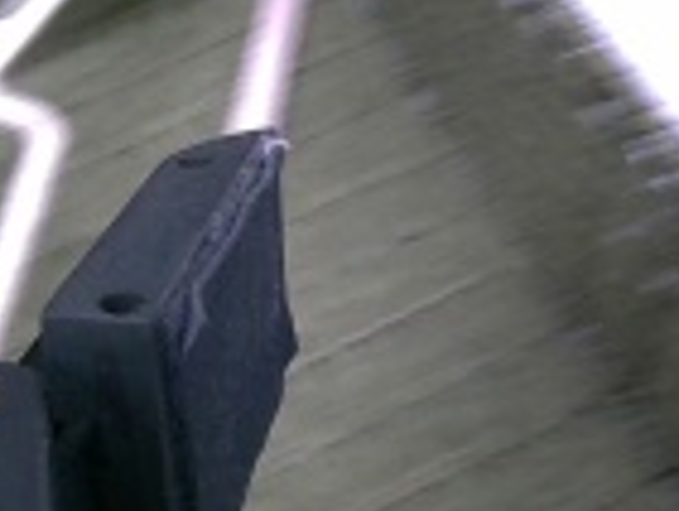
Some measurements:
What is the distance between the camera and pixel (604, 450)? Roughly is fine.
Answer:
11 in or so.
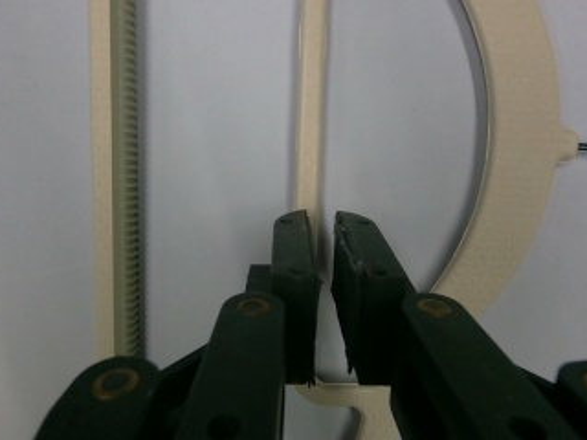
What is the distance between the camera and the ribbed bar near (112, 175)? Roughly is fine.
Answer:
4 in or so.
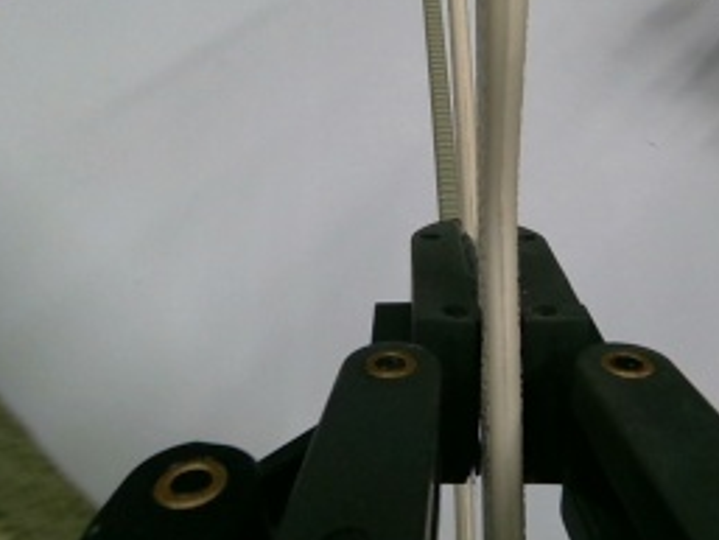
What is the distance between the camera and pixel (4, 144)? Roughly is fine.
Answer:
14 in or so.
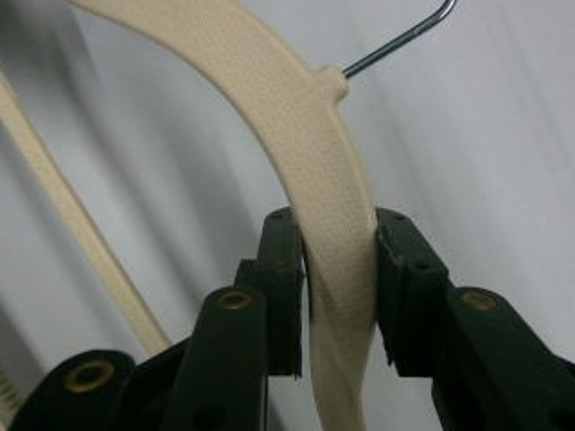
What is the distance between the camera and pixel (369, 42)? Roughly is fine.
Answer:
6 in or so.
